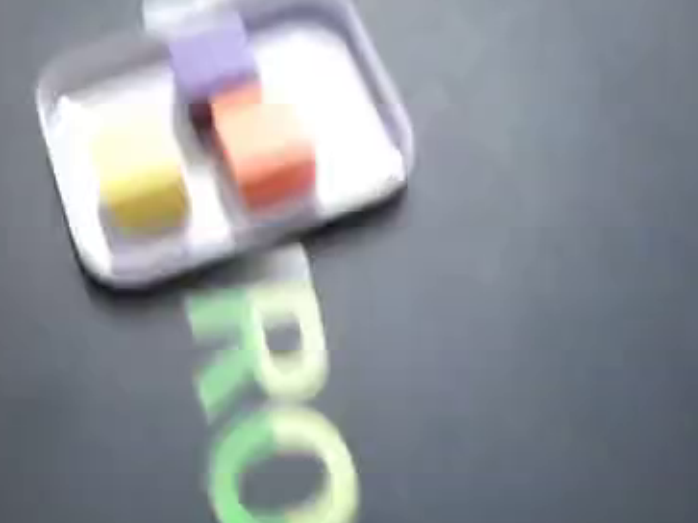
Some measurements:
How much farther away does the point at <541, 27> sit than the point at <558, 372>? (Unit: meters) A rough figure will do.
0.04
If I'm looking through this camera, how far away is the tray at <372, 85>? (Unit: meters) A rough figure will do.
0.24
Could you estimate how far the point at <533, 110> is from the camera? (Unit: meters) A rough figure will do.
0.25
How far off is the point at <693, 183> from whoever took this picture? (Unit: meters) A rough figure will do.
0.25
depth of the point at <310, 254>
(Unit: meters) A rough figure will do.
0.22
